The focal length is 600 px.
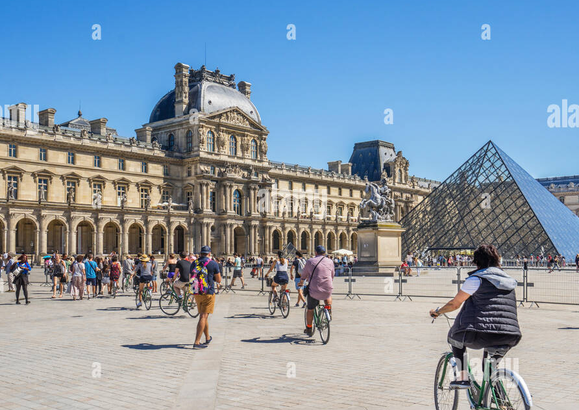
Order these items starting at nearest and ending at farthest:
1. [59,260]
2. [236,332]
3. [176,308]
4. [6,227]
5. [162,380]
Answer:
[162,380]
[236,332]
[176,308]
[59,260]
[6,227]

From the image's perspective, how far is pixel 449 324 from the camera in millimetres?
12207

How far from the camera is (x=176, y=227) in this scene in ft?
194

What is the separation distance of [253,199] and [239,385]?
190 ft

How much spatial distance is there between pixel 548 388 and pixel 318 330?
15.9 feet

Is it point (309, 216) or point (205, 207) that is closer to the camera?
point (205, 207)

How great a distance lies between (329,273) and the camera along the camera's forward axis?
1042 centimetres

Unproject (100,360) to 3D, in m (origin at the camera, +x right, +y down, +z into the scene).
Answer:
(-2.73, 2.26, 8.57)

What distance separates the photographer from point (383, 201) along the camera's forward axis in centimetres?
3530

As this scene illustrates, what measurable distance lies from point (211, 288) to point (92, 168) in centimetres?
4653

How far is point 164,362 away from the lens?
843 cm

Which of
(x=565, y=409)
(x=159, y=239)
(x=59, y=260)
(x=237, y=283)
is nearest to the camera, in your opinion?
(x=565, y=409)

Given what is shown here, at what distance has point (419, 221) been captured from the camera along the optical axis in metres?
54.7

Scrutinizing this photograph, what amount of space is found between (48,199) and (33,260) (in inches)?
228

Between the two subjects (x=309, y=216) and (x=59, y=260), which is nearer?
(x=59, y=260)

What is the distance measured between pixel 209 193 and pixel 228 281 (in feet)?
96.1

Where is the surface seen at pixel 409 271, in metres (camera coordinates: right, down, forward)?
(6.14, 3.38, 30.30)

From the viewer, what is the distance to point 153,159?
5857 cm

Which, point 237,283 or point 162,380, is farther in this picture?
point 237,283

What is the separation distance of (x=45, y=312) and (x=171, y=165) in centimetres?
4569

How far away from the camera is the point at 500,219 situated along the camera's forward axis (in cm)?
5001

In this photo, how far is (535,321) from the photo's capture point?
13.5 meters

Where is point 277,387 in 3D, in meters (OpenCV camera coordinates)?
(-0.14, 2.11, 6.81)
